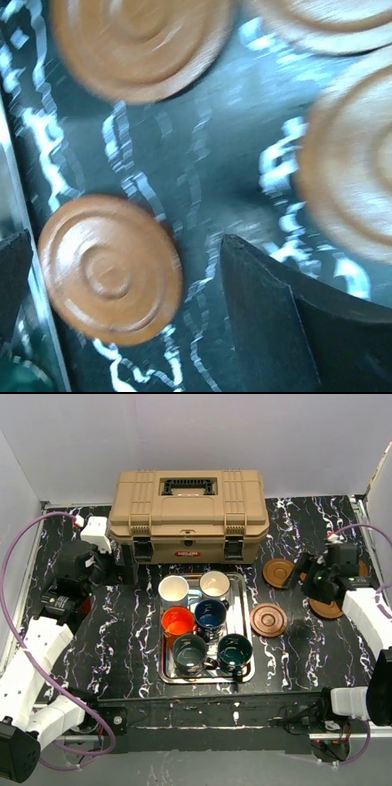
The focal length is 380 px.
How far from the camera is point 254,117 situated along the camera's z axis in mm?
215

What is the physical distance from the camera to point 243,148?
0.220 meters

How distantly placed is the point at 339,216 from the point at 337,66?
0.076m

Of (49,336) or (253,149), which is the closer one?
(253,149)

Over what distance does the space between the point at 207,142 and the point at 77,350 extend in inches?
7.65

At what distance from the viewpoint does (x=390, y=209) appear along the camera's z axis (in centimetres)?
20.2

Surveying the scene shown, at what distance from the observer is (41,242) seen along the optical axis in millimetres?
260

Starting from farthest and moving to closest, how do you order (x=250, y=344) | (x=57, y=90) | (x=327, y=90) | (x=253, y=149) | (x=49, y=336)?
(x=49, y=336) → (x=57, y=90) → (x=253, y=149) → (x=327, y=90) → (x=250, y=344)

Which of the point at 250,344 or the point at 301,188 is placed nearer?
the point at 250,344

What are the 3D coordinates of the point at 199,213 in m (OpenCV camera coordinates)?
(0.001, 0.011, 0.236)

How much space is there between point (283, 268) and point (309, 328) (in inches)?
1.36

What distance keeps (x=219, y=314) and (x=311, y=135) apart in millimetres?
126

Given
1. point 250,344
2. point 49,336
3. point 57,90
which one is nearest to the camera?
point 250,344

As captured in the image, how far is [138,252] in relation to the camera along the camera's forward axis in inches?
9.57

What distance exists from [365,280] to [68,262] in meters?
0.189

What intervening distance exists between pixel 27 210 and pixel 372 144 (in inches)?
8.80

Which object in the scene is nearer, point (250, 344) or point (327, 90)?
point (250, 344)

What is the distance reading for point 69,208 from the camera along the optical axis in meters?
0.247

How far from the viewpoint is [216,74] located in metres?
0.214

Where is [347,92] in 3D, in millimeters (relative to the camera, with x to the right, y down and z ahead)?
(73, -51, 194)

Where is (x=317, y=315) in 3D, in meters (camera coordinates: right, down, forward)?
(0.022, 0.022, 0.071)

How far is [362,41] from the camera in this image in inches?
7.31

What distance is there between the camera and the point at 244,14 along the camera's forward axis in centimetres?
20.4
